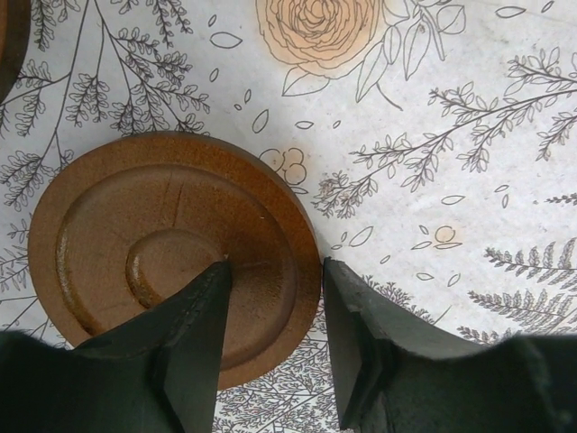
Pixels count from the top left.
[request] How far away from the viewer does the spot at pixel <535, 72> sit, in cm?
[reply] Looking through the camera, the spot at pixel <535, 72> is about 12.7 cm away.
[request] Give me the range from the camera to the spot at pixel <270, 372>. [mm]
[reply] The spot at pixel <270, 372> appears at a camera distance of 176 mm.
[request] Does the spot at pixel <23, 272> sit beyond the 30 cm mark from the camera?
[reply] no
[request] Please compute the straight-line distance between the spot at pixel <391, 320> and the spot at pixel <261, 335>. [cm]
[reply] From the spot at pixel <391, 320> to the spot at pixel <261, 335> it is 8.2 cm.
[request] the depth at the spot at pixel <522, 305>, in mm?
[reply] Seen from the camera, the spot at pixel <522, 305> lies at a depth of 161 mm.
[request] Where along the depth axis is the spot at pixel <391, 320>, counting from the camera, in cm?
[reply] In camera coordinates, the spot at pixel <391, 320> has a depth of 8.5 cm.
